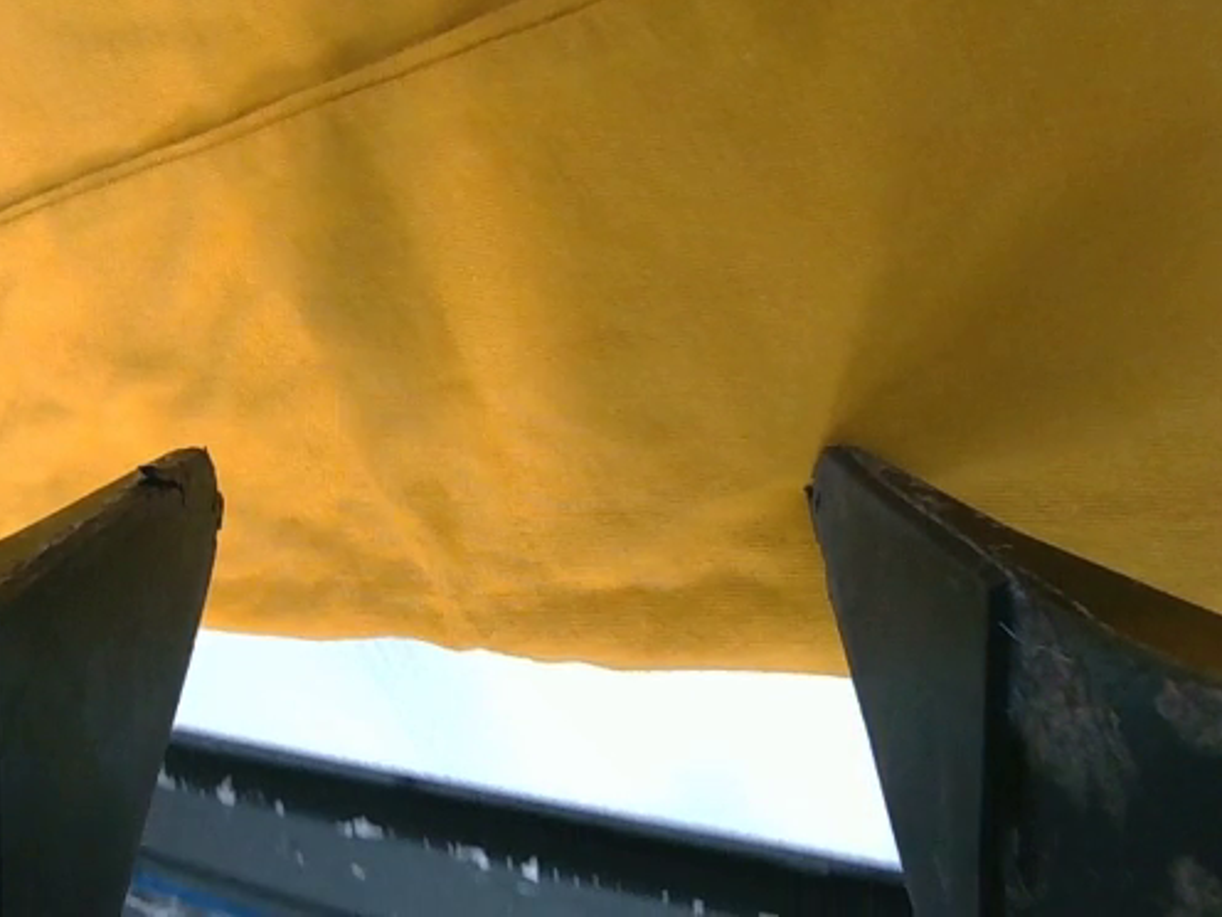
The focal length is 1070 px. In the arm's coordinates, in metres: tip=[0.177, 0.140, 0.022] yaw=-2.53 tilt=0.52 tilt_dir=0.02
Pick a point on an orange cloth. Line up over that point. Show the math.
Orange cloth: at (508, 126)
Where the gripper would land: (564, 403)
Offset right in the picture ≈ -0.010 m
Offset up in the picture ≈ 0.041 m
Picture right, in the arm's axes = (cos(yaw), sin(yaw)) = (cos(-2.53), sin(-2.53)) = (-0.819, -0.574)
Picture up, in the arm's axes = (-sin(yaw), cos(yaw)) = (0.574, -0.819)
Move = offset right × picture right + offset up × picture up = -0.010 × (-0.819, -0.574) + 0.041 × (0.574, -0.819) = (0.032, -0.028) m
New position = tip + move = (0.177, 0.140) + (0.032, -0.028) = (0.209, 0.112) m
Distance to move = √(0.032² + (-0.028)²) = 0.043 m
Lined up before the move (within 0.02 m)? 0.043 ≥ 0.02, so no
